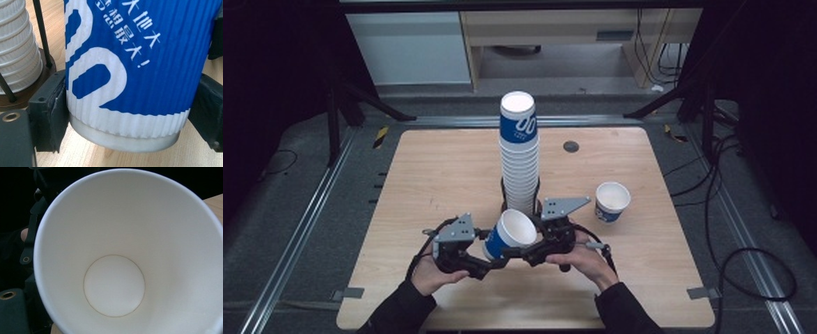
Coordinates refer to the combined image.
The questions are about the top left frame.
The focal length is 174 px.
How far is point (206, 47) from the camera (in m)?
0.063
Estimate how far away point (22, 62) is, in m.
0.188
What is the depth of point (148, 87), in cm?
5.9
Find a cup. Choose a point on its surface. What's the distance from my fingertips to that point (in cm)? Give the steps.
Where the fingertips would meet: pixel (123, 82), depth ≈ 11.4 cm
Cup: pixel (139, 55), depth ≈ 5.5 cm
Ahead = object depth − fingertip depth = 5.5 − 11.4 = -5.9 cm
Right of the fingertips ≈ 0.0 cm
Down from the fingertips ≈ -1.2 cm
Straight-line distance = √(ahead² + right² + down²) = √((-5.9)² + 0.0² + (-1.2)²) = 6.0 cm
